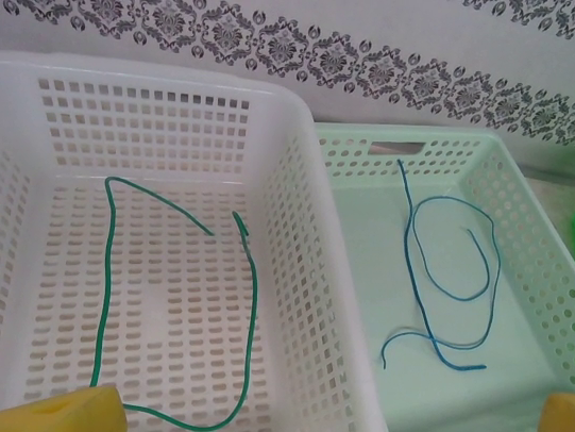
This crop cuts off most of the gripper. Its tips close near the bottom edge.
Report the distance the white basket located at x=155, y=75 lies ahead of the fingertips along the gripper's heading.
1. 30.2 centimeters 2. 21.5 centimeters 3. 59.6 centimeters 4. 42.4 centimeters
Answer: 1.
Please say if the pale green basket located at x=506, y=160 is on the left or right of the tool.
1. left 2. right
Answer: 2.
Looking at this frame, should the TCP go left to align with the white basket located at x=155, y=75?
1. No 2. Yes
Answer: 2.
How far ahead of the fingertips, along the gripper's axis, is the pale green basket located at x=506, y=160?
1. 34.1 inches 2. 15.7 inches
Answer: 2.
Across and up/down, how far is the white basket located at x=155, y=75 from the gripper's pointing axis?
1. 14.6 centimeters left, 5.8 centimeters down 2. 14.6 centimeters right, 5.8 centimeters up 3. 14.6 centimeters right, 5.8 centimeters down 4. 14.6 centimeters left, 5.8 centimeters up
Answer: 4.
